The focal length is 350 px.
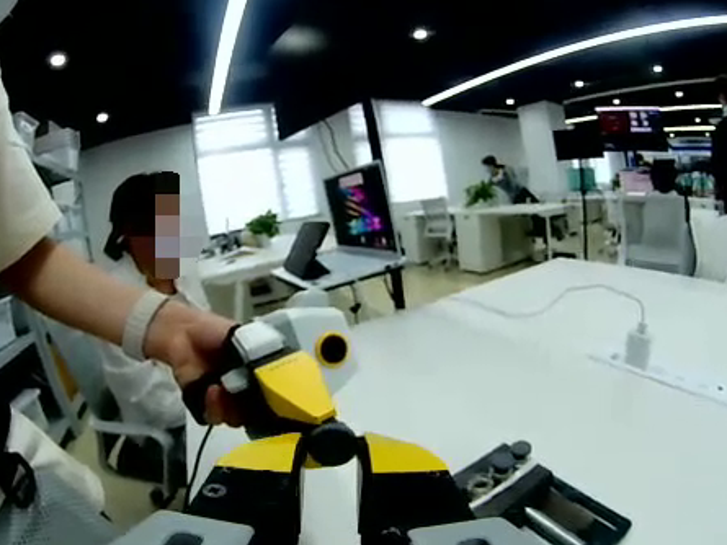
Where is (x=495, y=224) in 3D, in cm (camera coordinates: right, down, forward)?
(159.7, -57.0, 392.7)

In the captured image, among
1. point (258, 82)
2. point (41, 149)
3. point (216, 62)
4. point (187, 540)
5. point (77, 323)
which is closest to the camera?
point (187, 540)

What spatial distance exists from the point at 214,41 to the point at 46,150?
1818 millimetres

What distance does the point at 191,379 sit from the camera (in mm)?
249

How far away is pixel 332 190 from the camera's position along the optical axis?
107.5cm

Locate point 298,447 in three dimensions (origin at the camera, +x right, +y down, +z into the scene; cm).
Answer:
(-1.8, 5.2, 9.2)

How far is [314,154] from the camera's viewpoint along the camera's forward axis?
15.176 feet

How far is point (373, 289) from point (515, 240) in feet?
6.382

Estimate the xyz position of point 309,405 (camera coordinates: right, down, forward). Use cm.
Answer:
(-2.0, 5.1, 12.5)

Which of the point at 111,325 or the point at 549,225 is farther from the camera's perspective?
the point at 549,225

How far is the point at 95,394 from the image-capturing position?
0.695m

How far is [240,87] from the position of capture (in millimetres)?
3673

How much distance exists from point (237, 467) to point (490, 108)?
21.945 feet

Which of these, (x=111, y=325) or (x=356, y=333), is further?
(x=356, y=333)

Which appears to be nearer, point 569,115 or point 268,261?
point 268,261

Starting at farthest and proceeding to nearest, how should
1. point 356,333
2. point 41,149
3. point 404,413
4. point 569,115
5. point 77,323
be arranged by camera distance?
1. point 569,115
2. point 41,149
3. point 356,333
4. point 404,413
5. point 77,323

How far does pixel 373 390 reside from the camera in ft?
1.593

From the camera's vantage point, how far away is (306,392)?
132 mm

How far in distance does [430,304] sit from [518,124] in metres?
6.304

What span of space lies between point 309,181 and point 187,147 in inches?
68.61

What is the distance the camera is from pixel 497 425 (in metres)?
0.362

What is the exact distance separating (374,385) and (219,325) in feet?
0.973

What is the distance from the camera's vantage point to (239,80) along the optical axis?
3468 mm
